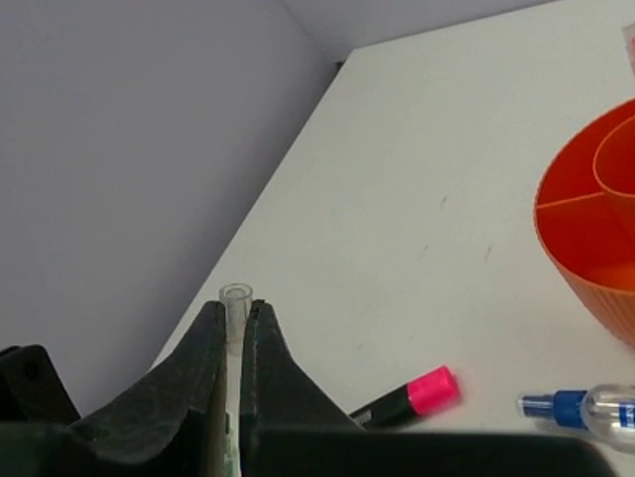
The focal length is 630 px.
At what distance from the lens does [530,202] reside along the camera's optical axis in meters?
0.537

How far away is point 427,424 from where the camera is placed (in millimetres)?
464

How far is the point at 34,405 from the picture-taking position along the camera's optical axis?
0.214m

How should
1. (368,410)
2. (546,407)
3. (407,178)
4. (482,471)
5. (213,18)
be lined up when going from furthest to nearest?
(213,18)
(407,178)
(368,410)
(546,407)
(482,471)

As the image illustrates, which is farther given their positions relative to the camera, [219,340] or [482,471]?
[219,340]

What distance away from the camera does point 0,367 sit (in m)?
0.211

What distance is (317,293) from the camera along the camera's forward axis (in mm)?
634

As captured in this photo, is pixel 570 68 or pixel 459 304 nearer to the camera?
pixel 459 304

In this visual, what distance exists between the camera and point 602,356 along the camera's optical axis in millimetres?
418

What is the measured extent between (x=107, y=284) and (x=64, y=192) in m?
0.123

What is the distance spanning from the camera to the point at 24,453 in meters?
0.032

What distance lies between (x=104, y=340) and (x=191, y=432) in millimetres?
730

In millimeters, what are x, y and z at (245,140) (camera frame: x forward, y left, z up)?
(874, 102, 137)

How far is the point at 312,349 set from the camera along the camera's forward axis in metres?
0.588

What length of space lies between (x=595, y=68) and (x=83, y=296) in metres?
0.594

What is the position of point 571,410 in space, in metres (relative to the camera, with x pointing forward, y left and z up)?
(0.383, -0.150, -0.102)

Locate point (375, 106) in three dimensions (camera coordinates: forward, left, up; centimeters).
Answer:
(78.7, -7.0, 16.3)

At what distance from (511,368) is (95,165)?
522 millimetres

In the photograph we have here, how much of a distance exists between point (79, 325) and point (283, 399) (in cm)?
70.6

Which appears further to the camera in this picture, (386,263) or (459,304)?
(386,263)

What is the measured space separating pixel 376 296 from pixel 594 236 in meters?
0.220

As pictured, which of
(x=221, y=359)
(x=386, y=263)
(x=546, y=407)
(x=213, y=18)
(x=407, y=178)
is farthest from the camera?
(x=213, y=18)

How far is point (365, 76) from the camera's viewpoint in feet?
2.794
